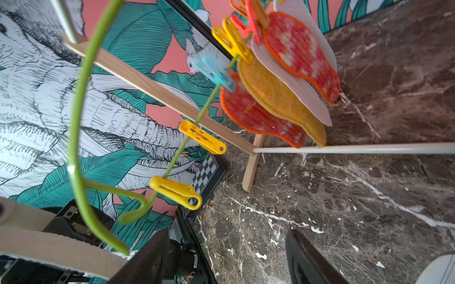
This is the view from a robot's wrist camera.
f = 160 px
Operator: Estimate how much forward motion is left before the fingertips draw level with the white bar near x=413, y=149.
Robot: 5.1 in
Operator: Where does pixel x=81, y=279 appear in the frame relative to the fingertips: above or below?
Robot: below
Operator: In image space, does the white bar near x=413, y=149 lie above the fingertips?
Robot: yes
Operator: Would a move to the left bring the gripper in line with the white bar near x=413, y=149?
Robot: no
